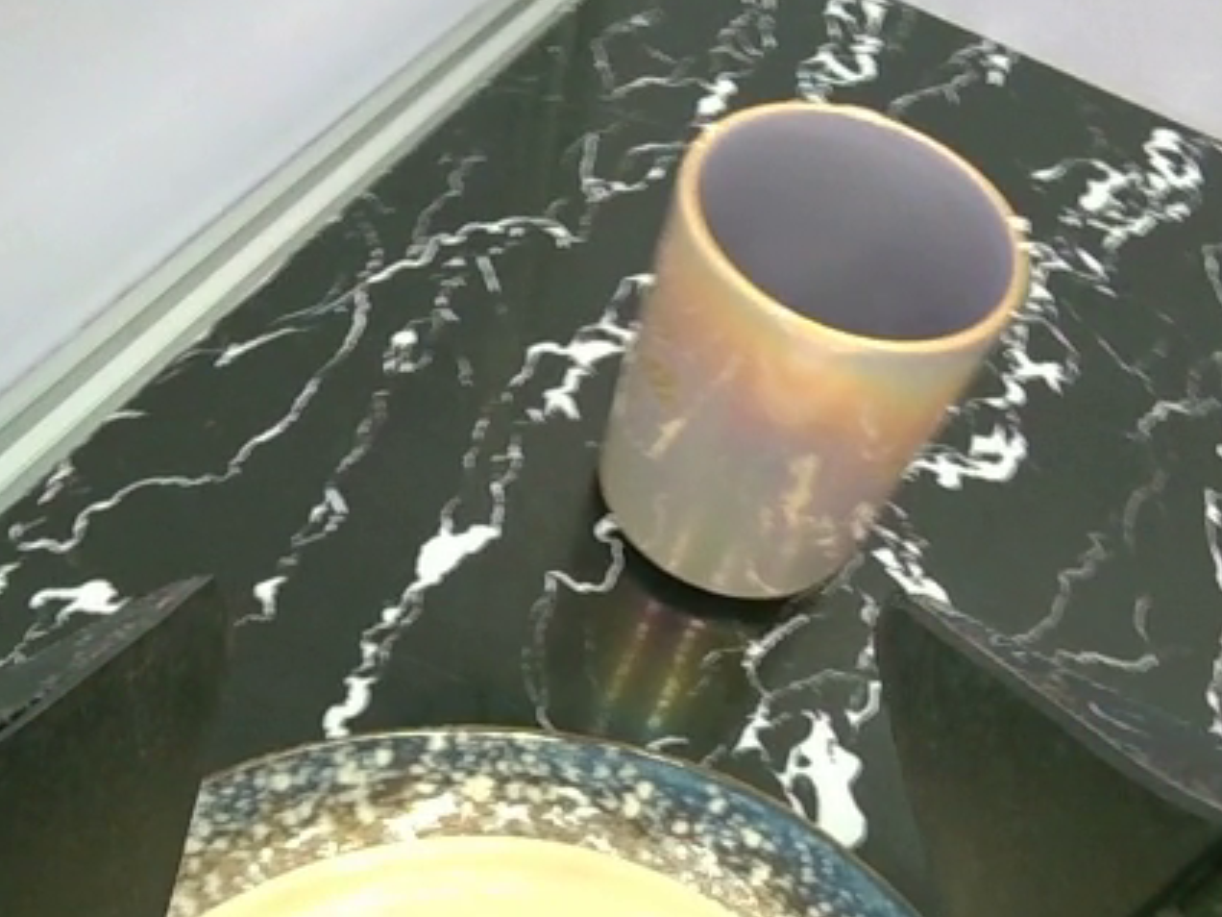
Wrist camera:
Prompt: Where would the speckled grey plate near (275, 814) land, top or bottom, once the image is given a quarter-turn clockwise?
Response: Top

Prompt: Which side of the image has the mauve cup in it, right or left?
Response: Right

